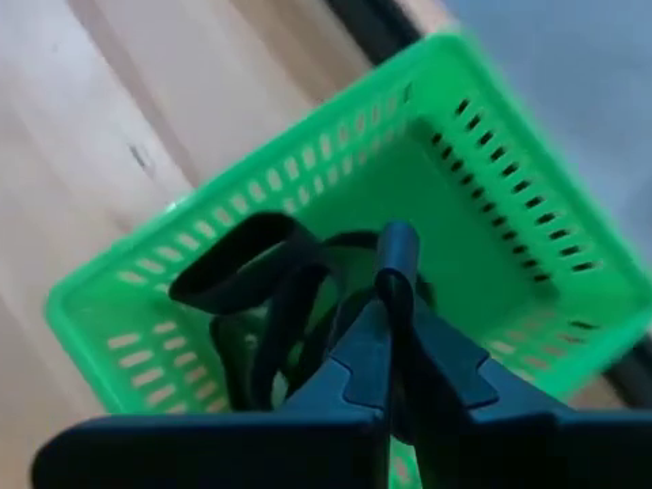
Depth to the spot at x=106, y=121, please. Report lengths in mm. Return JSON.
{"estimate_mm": 198}

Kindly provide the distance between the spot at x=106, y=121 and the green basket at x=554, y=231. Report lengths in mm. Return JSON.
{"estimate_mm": 188}

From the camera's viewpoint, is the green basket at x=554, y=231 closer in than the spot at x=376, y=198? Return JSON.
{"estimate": true}

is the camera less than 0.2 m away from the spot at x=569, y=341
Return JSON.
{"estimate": true}

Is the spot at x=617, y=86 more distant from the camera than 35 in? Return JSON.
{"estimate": false}

